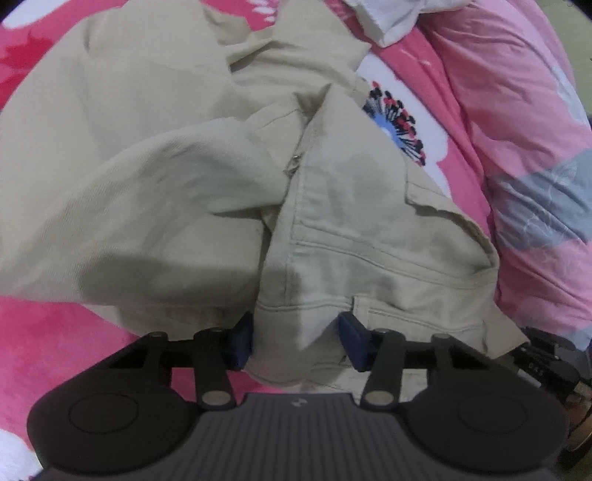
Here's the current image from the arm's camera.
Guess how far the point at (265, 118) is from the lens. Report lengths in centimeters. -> 13.8cm
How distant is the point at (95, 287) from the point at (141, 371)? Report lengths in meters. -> 0.041m
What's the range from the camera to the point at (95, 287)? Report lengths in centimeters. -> 8.4cm
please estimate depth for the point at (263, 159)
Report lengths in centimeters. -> 11.8cm
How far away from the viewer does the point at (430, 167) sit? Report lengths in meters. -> 0.252m
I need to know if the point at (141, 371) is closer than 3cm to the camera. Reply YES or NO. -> NO
